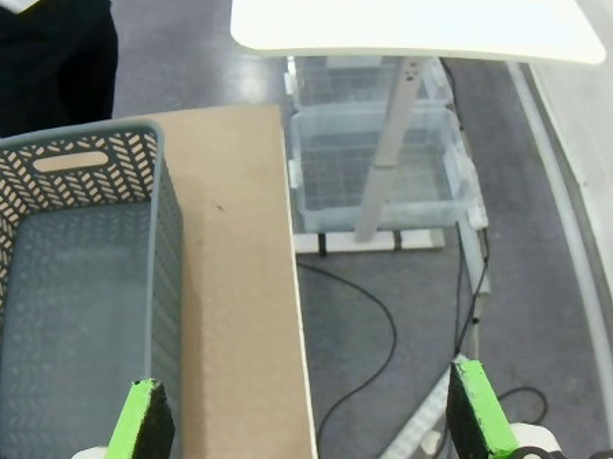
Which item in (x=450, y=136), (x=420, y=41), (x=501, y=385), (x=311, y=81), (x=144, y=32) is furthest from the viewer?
(x=144, y=32)

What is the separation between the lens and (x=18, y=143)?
419 mm

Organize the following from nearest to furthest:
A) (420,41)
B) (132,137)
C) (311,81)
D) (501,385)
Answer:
1. (132,137)
2. (420,41)
3. (501,385)
4. (311,81)

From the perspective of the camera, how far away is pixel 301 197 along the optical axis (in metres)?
1.423

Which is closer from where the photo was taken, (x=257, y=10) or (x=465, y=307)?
(x=257, y=10)

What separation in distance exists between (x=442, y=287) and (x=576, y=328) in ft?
1.490

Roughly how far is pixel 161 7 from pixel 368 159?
1.191 m

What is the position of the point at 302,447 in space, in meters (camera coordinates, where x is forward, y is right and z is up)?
(0.411, -0.005, -0.192)

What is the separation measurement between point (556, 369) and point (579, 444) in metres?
0.240

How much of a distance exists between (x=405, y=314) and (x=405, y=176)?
18.07 inches

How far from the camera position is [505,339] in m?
1.341

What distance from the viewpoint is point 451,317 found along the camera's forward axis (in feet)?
4.501

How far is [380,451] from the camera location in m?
1.206

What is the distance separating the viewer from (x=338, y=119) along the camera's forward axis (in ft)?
5.011

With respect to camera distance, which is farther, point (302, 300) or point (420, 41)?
point (302, 300)

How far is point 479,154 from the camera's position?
1.640 m

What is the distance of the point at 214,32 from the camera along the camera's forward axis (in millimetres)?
1889

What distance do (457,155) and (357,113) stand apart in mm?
336

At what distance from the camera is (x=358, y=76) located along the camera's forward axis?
177.1 cm

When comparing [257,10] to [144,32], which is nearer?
[257,10]

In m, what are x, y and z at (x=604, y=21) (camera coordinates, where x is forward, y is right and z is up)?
(1.245, 0.899, 0.656)

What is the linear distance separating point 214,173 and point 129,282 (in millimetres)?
151

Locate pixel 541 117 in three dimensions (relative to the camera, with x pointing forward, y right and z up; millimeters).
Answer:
(1698, 873, 432)
